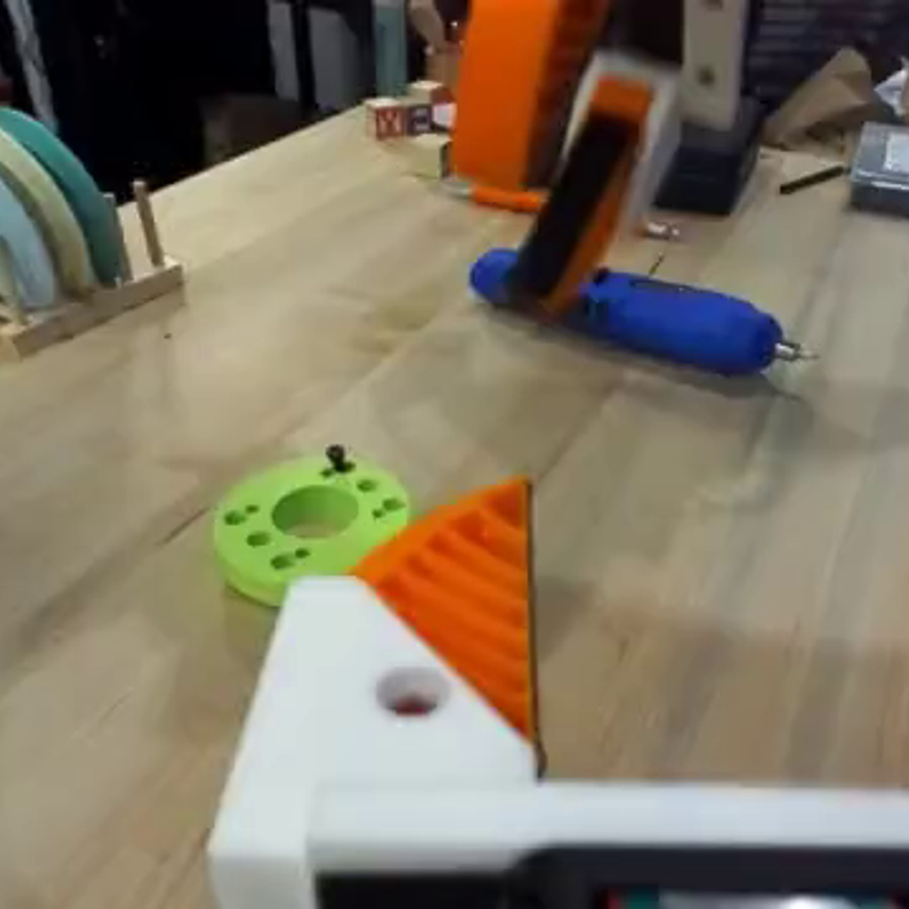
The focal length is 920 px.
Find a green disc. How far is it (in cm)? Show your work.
Location: (304, 518)
Edges: (220, 562), (395, 478)
Apparent size = √((395 − 220)² + (562 − 478)²) = 194 px
Real size ≈ 8.8 cm
Distance = focal length × real size / apparent size = 920 × 8.8 / 194 = 41.7 cm
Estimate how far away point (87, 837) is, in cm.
30.2
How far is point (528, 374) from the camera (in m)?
0.555
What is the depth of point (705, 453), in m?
0.495
